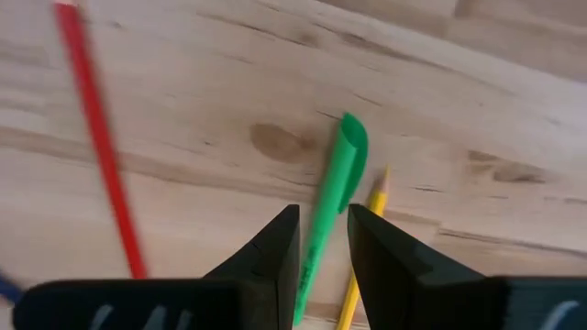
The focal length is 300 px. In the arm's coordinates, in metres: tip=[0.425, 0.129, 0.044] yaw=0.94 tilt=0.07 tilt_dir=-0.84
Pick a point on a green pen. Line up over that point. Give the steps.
Green pen: pixel (351, 146)
Where the gripper would land: (321, 165)
Error right in the picture ≈ 0.014 m
Error up in the picture ≈ 0.014 m
Picture right, in the arm's axes = (cos(yaw), sin(yaw)) = (cos(0.94), sin(0.94)) = (0.590, 0.808)
Picture up, in the arm's axes = (-sin(yaw), cos(yaw)) = (-0.808, 0.590)
Move = error right × picture right + error up × picture up = 0.014 × (0.590, 0.808) + 0.014 × (-0.808, 0.590) = (-0.003, 0.020) m
Target = tip + move = (0.425, 0.129) + (-0.003, 0.020) = (0.422, 0.149) m
Length of the move = √((-0.003)² + 0.020²) = 0.02022 m
Lined up before the move (within 0.02 m)? 0.02022 ≥ 0.02, so no
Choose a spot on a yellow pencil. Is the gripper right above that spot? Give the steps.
Yellow pencil: pixel (380, 192)
Where the gripper would land: (321, 165)
Error right in the picture ≈ 0.032 m
Error up in the picture ≈ -0.016 m
Picture right, in the arm's axes = (cos(yaw), sin(yaw)) = (cos(0.94), sin(0.94)) = (0.590, 0.808)
Picture up, in the arm's axes = (-sin(yaw), cos(yaw)) = (-0.808, 0.590)
Move = error right × picture right + error up × picture up = 0.032 × (0.590, 0.808) + (-0.016) × (-0.808, 0.590) = (0.032, 0.016) m
Target = tip + move = (0.425, 0.129) + (0.032, 0.016) = (0.457, 0.145) m
Length of the move = √(0.032² + 0.016²) = 0.036 m
Lined up (within 0.02 m)? 0.036 ≥ 0.02, so no
